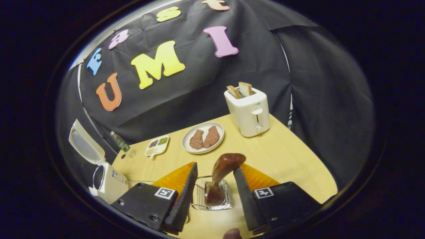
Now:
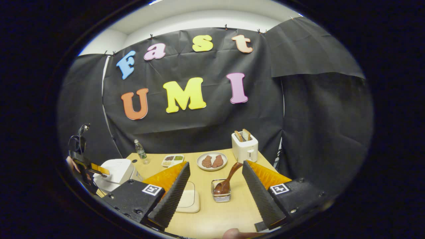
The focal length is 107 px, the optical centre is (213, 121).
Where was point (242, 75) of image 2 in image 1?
[223, 27]
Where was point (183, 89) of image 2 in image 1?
[153, 57]
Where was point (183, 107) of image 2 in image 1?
[157, 77]
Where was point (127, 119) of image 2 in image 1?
[106, 112]
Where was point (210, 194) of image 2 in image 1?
[202, 193]
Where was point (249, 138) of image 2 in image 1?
[251, 93]
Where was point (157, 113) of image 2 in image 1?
[131, 94]
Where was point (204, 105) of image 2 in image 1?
[183, 67]
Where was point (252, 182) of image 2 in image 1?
on the gripper
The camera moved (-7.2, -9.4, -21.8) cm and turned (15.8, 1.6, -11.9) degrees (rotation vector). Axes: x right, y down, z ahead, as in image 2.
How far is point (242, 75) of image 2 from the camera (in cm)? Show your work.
Same point in image 1: (223, 27)
Lens distortion: too large to triangulate
Estimated depth ≈ 84.2 cm
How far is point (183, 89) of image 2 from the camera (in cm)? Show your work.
Same point in image 1: (153, 57)
Lens distortion: too large to triangulate
Estimated depth ≈ 83.4 cm
